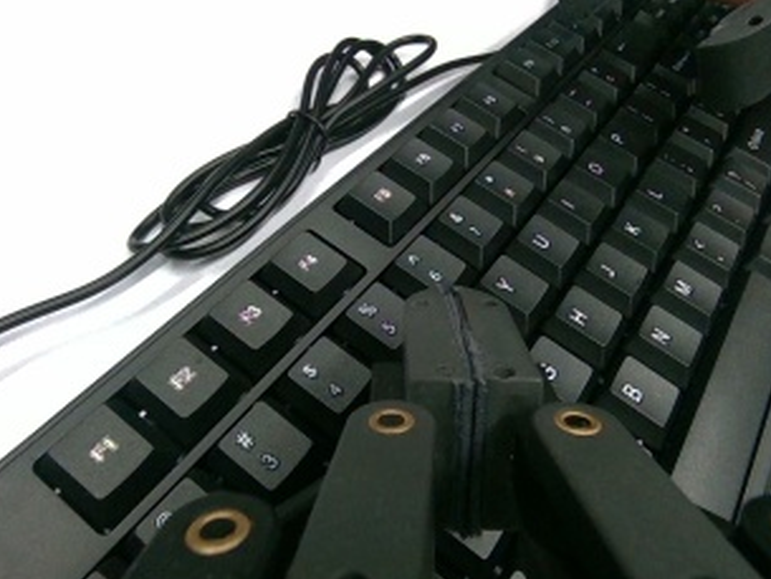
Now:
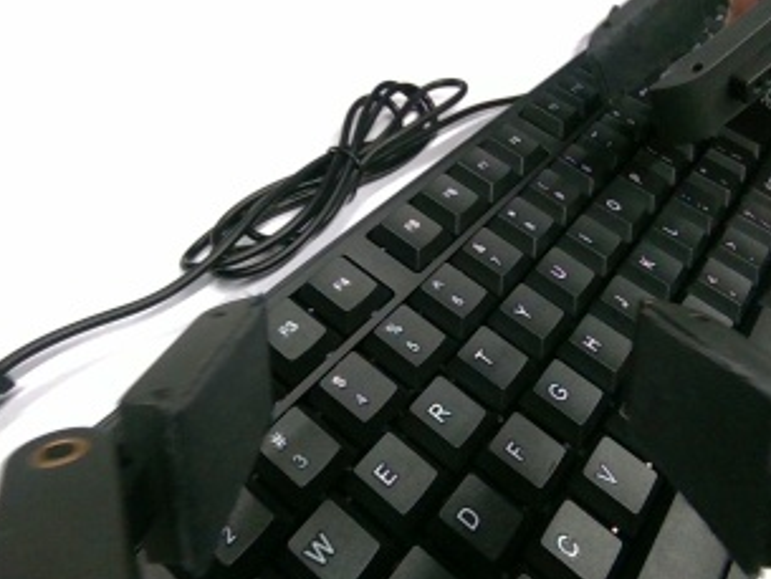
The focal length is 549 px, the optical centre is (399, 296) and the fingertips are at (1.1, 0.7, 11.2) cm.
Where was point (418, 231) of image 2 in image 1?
[389, 201]
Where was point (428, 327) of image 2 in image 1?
[404, 306]
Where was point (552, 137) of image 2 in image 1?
[529, 97]
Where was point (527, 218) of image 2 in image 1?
[505, 184]
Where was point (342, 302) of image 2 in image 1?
[309, 281]
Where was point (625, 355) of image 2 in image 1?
[614, 329]
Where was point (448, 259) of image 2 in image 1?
[423, 230]
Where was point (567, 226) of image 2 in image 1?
[548, 191]
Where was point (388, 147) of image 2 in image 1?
[353, 110]
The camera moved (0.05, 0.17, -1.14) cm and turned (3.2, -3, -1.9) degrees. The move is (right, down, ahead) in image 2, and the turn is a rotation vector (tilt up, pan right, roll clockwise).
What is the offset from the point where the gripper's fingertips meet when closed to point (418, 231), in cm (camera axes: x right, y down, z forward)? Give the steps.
Match in image 1: (389, 201)
Lens distortion: small
Without the rotation = (389, 201) rotated by (-3.2, 3, 1.9) degrees = (420, 232)
Disparity in x = 420 − 418 = 2 px, too small to triangulate
Estimated depth ≈ 15.3 cm
Right of the camera = (x − centre x) × depth ÷ focal length = (418 − 399) × 15.3 ÷ 549 = 0.5 cm
Down from the camera = (y − centre y) × depth ÷ focal length = (231 − 296) × 15.3 ÷ 549 = -1.8 cm
Offset = (right, down, depth) − fingertips = (0.5, -1.8, 15.3) − (1.1, 0.7, 11.2) = (-0.6, -2.5, 4.1) cm
Would closing now pinch that exact spot? no
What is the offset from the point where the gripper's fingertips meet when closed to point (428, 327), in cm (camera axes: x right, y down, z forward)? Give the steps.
Match in image 1: (404, 306)
Lens distortion: small
Without the rotation = (404, 306) rotated by (-3.2, 3, 1.9) degrees = (432, 337)
Disparity in y = 337 − 327 = 10 px
Pixels from centre = 337 − 296 = 41 px
Depth = (focal length × move down − pixels from centre × move ahead) ÷ disparity = (549 × 0.17 − 41 × (-1.14)) ÷ 10 = (93.33 − (-46.74)) ÷ 10 = 140.07 ÷ 10 = 14.0 cm
Right of the camera = (x − centre x) × depth ÷ focal length = (428 − 399) × 14.0 ÷ 549 = 0.7 cm
Down from the camera = (y − centre y) × depth ÷ focal length = (327 − 296) × 14.0 ÷ 549 = 0.8 cm
Offset = (right, down, depth) − fingertips = (0.7, 0.8, 14.0) − (1.1, 0.7, 11.2) = (-0.4, 0.1, 2.8) cm
Would closing now pinch that exact spot? no
